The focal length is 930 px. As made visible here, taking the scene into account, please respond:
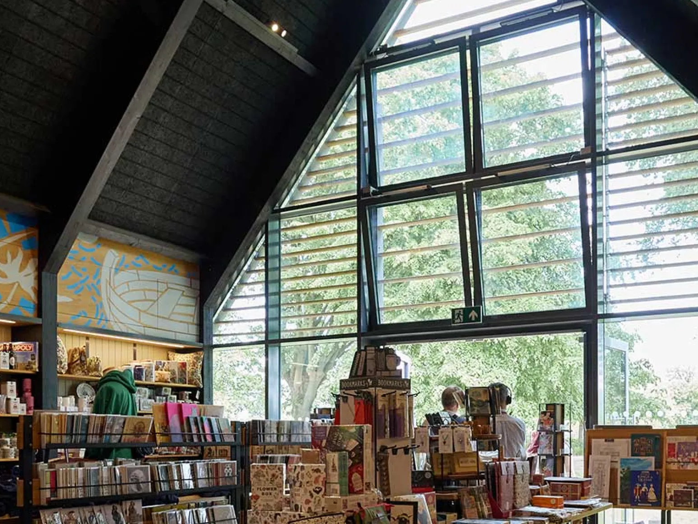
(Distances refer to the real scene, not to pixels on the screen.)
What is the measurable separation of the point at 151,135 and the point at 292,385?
3466 mm

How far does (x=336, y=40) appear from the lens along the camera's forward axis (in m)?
11.2

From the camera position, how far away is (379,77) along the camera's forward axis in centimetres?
1114

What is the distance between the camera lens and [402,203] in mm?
10776

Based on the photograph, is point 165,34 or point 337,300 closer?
point 165,34

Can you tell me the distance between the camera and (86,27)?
28.9ft

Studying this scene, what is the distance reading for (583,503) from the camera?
20.9 ft

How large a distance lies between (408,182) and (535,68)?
74.5 inches

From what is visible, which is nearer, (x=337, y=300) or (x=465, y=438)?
(x=465, y=438)

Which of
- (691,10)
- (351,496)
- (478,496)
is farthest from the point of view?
(691,10)

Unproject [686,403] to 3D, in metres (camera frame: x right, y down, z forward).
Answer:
(3.24, 1.35, 8.98)

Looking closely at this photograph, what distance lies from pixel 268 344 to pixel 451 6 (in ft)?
14.9

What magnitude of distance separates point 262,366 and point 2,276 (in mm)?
3594

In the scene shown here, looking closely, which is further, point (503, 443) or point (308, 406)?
point (308, 406)

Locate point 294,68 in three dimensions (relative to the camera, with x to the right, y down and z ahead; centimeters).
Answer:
(-65, -229, 1104)

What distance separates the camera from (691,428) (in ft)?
23.3

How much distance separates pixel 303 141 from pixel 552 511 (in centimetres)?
654

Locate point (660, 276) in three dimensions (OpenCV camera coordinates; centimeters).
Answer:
(305, 14, 916)

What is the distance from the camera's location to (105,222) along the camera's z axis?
10.5m

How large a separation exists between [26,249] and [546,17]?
594 centimetres

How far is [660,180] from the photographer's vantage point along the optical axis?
9296 millimetres

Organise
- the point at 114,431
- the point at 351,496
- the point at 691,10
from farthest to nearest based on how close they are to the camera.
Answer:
1. the point at 691,10
2. the point at 114,431
3. the point at 351,496

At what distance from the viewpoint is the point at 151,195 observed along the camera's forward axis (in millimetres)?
10724
